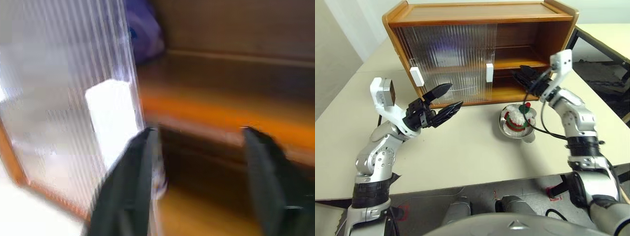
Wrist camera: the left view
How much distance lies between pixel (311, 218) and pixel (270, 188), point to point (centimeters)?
roughly 1.3 cm
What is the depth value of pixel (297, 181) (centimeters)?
roughly 7.6 cm
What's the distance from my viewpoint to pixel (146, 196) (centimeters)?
roughly 8.0 cm
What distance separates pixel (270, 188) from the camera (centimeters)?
roughly 7.7 cm
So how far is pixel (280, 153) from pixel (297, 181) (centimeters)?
roughly 1.2 cm
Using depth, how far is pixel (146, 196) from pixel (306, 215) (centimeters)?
roughly 4.3 cm
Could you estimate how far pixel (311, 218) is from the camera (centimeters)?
roughly 6.6 cm
